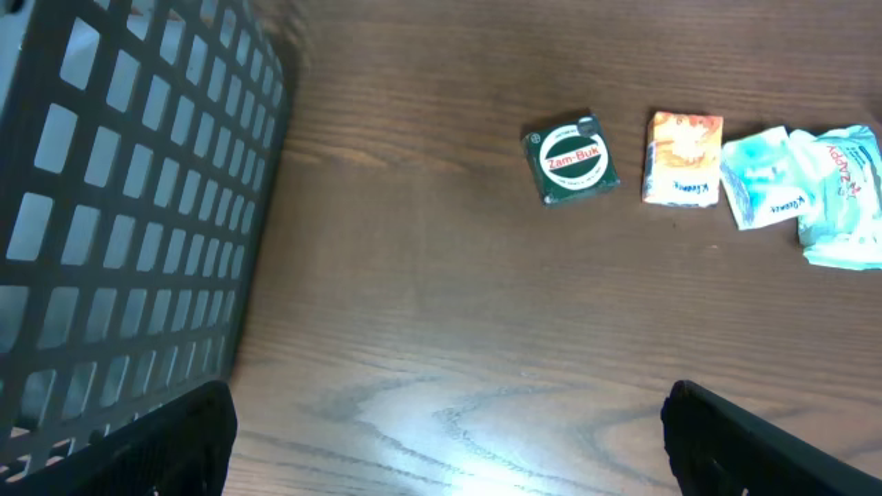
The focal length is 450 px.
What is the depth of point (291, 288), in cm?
39.9
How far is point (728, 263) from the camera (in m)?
0.38
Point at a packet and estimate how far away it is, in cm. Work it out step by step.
Pixel: (841, 228)
Endpoints: (834, 130), (846, 267)
Span in pixels = √((846 − 834)² + (267 − 130)²) = 138 px
Physical span ≈ 11.1 cm
Distance from the camera = focal length × physical span / span in pixels = 450 × 11.1 / 138 = 36.2 cm
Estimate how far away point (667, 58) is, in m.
0.40
